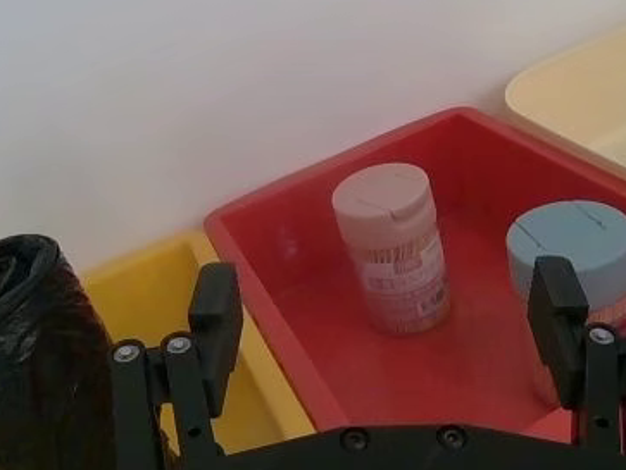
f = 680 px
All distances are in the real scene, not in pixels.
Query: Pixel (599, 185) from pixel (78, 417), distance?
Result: 0.241 m.
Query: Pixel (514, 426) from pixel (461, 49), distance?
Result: 0.243 m.
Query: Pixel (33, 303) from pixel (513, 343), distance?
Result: 0.240 m.
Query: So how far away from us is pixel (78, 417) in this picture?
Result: 0.205 m.
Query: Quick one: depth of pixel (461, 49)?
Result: 0.429 m.
